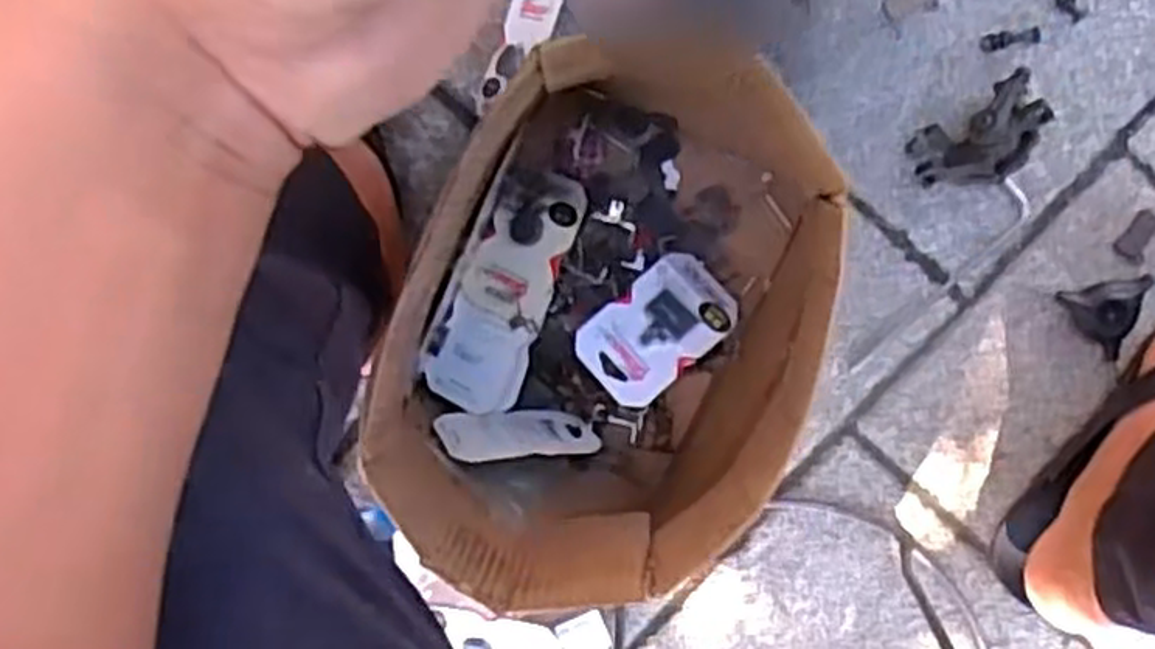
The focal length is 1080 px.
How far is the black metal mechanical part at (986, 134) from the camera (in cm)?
68.3
